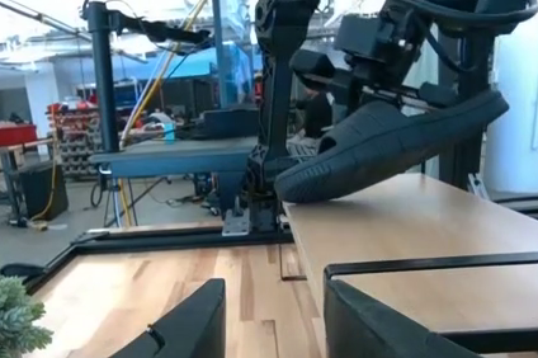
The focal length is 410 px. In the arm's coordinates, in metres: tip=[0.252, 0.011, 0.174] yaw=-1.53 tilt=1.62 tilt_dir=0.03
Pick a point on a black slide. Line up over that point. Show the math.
Black slide: at (382, 140)
Going straight down, the gripper lands: below the picture
Error right in the picture ≈ 0.130 m
Error up in the picture ≈ 0.304 m
Picture right, in the arm's axes = (cos(yaw), sin(yaw)) = (cos(-1.53), sin(-1.53)) = (0.041, -0.999)
Picture up, in the arm's axes = (-sin(yaw), cos(yaw)) = (0.999, 0.041)
Move = error right * picture right + error up * picture up = 0.130 * (0.041, -0.999) + 0.304 * (0.999, 0.041) = (0.309, -0.117) m
New position = tip + move = (0.252, 0.011) + (0.309, -0.117) = (0.561, -0.106) m
Distance to move = sqrt(0.309^2 + (-0.117)^2) = 0.330 m
Already lined up (within 0.02 m)? 0.330 >= 0.02, so no
